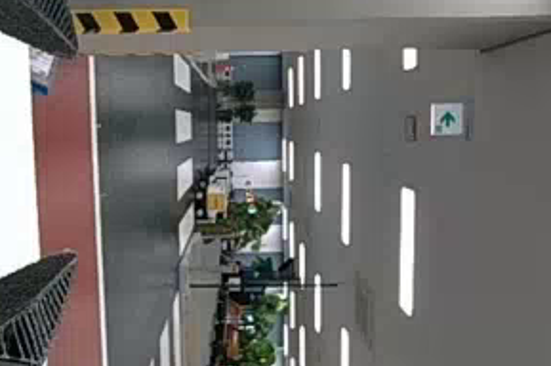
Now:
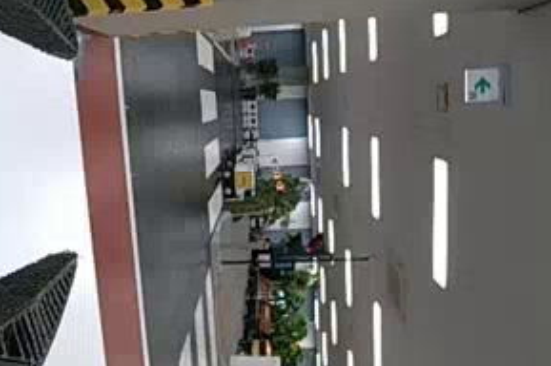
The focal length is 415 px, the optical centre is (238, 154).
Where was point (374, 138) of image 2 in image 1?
[346, 164]
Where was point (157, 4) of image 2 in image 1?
[133, 27]
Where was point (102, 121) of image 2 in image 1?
[71, 139]
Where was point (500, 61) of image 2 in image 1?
[465, 97]
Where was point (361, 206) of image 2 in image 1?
[331, 231]
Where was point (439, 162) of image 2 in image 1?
[406, 191]
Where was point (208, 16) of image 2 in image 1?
[184, 40]
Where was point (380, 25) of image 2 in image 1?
[353, 57]
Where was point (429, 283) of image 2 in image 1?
[397, 310]
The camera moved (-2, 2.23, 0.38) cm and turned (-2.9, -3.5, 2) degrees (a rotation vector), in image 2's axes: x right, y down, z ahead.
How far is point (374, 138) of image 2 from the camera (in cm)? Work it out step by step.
In image 1: (346, 164)
Lens distortion: small
Without the rotation = (346, 164) rotated by (2.9, 3.5, -2) degrees = (373, 139)
Shift in x = 373 - 374 = -1 px, too small to triangulate
Depth ~ 648.8 cm
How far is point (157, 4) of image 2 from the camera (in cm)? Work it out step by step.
In image 1: (133, 27)
Lens distortion: small
Without the rotation = (133, 27) rotated by (2.9, 3.5, -2) degrees = (153, 9)
Shift in y = 9 - 4 = 5 px, too small to triangulate
Depth ~ 202.3 cm
